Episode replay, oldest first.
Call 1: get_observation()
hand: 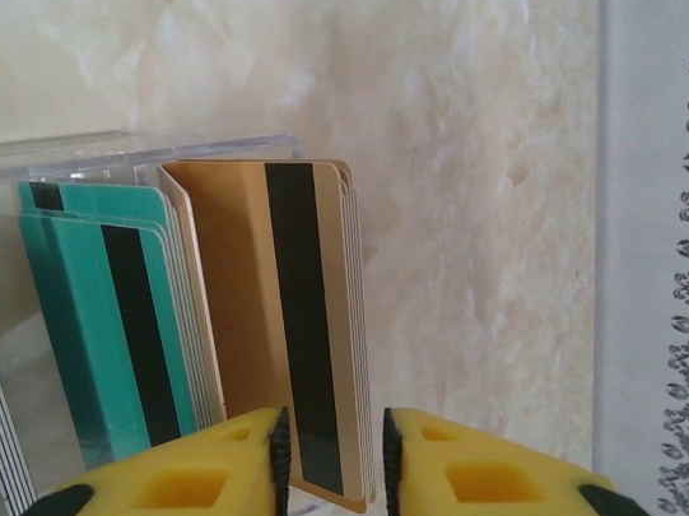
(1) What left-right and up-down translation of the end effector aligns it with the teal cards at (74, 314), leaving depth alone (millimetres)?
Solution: 62 mm left, then 6 mm up
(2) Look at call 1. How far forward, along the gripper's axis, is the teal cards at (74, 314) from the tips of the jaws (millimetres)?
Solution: 31 mm
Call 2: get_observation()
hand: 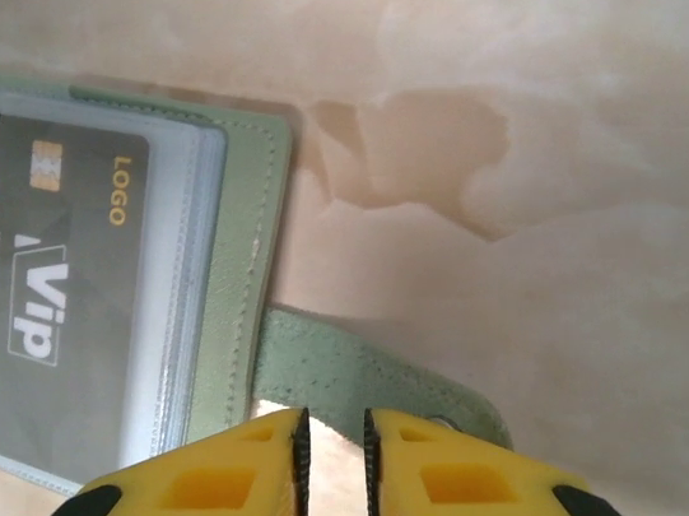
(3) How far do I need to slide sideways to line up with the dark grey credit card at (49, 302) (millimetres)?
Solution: 70 mm left
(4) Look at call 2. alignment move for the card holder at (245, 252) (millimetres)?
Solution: 20 mm left, then 24 mm up
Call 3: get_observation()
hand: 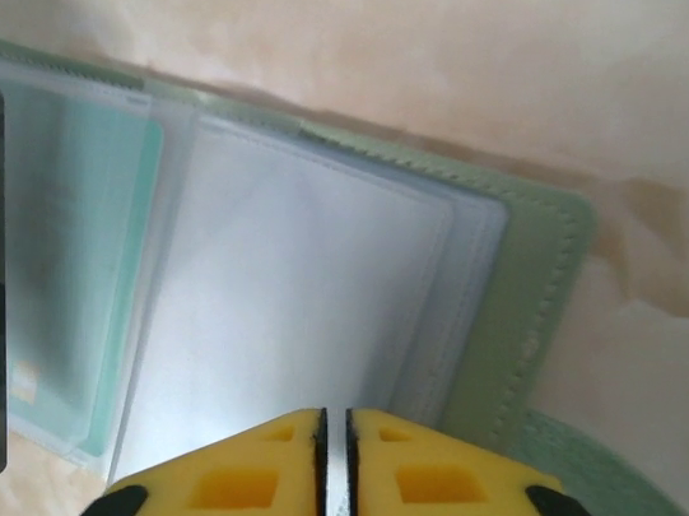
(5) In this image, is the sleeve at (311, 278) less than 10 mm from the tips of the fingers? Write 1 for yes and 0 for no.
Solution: 0
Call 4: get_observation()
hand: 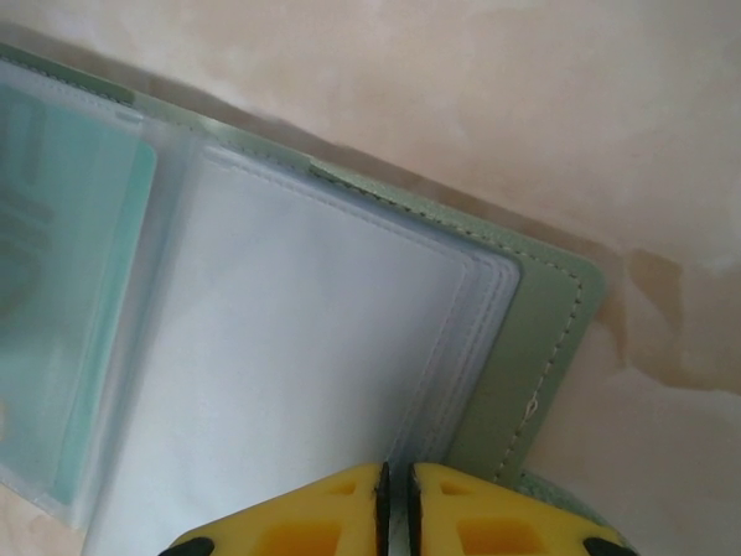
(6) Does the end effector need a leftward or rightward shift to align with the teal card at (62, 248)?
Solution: left
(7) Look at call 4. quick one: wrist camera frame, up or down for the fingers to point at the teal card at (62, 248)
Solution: up
